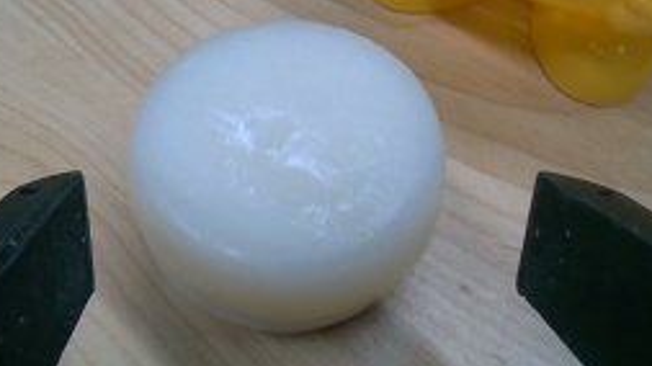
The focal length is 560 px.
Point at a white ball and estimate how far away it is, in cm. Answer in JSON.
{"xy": [289, 150], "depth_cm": 10.4}
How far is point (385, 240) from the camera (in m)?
0.101
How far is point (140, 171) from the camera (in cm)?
10.8
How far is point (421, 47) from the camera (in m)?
0.168
